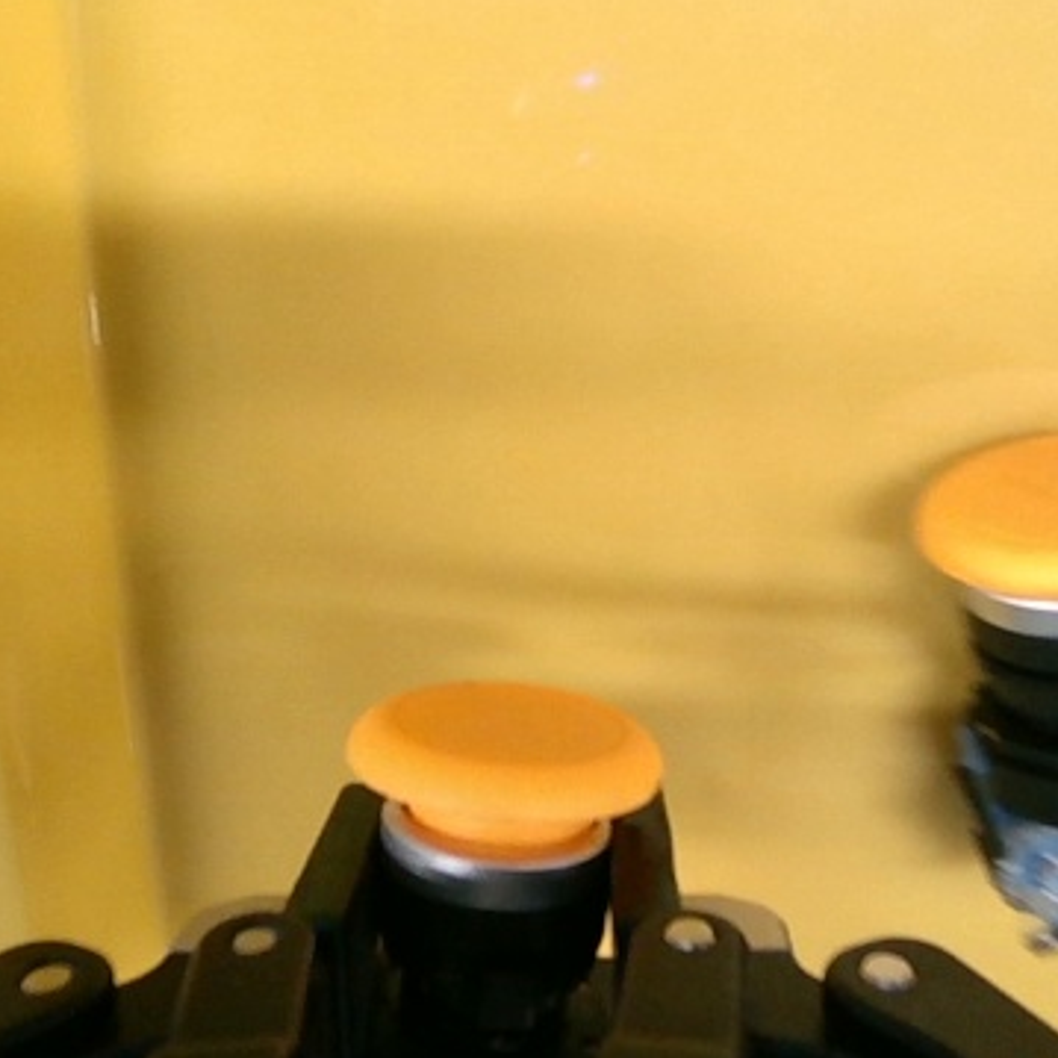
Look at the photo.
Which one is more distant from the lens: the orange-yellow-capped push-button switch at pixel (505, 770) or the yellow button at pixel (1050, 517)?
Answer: yellow button
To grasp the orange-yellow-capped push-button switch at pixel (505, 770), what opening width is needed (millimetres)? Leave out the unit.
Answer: 37
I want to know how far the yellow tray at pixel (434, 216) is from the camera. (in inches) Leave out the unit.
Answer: 6.8
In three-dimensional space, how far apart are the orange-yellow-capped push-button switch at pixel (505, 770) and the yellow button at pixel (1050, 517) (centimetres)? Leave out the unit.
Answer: 8.7
